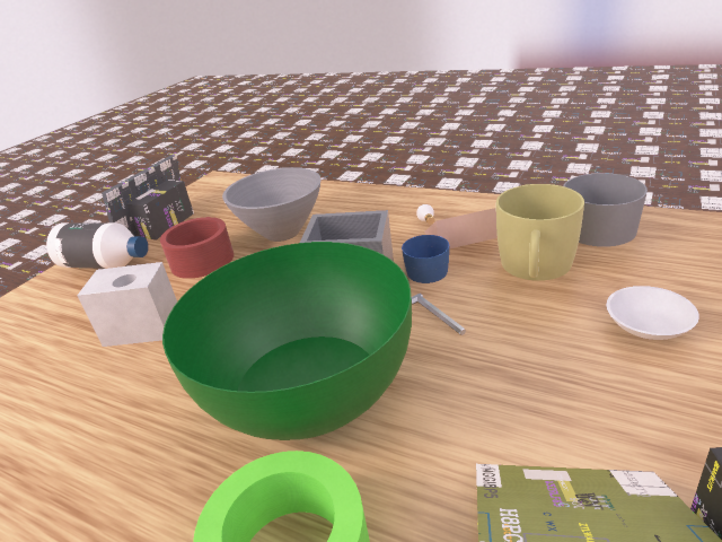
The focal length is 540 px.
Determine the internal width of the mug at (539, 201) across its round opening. 4 in
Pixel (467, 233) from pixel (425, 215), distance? 3 in
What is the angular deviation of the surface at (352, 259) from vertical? 4 degrees
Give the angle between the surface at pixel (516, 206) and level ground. 88 degrees
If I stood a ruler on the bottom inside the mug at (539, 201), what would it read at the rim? 3 in
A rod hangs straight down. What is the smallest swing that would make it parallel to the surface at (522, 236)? 2 degrees
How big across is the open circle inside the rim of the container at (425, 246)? 2 in
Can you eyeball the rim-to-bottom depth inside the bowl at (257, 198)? 3 in
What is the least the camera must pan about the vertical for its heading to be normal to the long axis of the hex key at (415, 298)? 60 degrees
